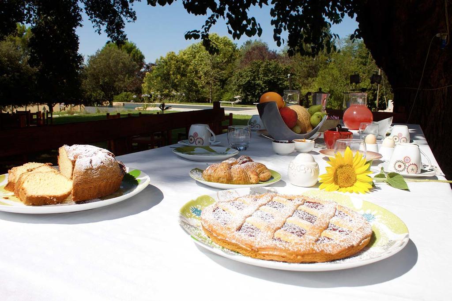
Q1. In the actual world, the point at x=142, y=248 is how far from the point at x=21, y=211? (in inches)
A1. about 9.1 inches

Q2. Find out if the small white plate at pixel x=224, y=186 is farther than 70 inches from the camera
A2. no

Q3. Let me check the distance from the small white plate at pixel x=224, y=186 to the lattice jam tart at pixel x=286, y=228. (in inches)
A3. about 10.7 inches

